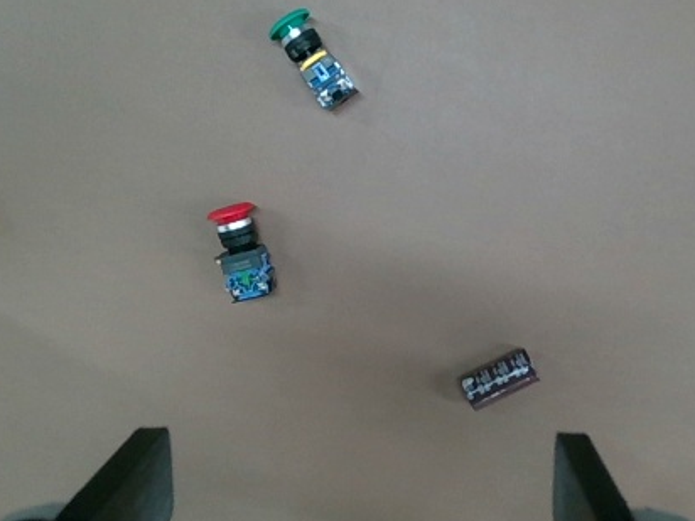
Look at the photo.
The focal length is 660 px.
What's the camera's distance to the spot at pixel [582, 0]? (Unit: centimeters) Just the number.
50
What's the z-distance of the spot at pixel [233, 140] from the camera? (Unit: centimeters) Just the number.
56
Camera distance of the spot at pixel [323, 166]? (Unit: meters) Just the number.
0.56
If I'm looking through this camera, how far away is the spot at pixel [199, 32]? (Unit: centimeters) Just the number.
55
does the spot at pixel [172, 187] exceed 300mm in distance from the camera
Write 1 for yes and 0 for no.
1
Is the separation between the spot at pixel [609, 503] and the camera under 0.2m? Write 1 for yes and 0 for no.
1
